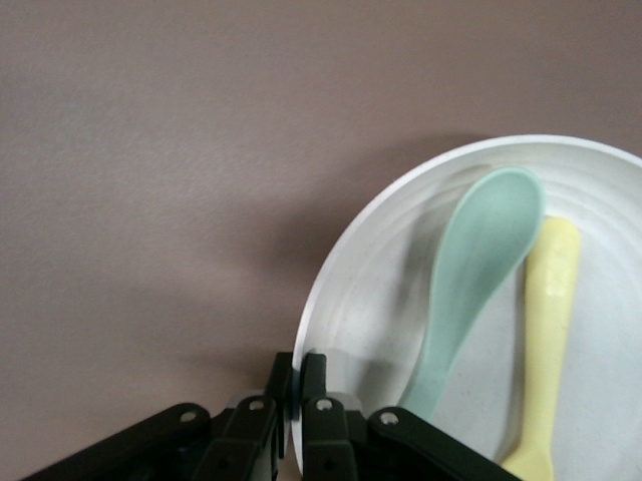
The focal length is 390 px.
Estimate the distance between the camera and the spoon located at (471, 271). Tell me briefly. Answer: Approximately 0.157 m.
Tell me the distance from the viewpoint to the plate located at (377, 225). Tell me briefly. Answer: Close to 0.157 m.
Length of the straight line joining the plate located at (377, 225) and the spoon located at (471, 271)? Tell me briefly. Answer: About 0.042 m apart.
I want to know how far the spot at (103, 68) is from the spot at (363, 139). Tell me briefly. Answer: About 0.117 m apart.
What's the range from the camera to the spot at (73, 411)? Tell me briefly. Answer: Maybe 0.174 m.
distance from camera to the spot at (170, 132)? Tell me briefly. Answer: Estimated at 0.169 m.
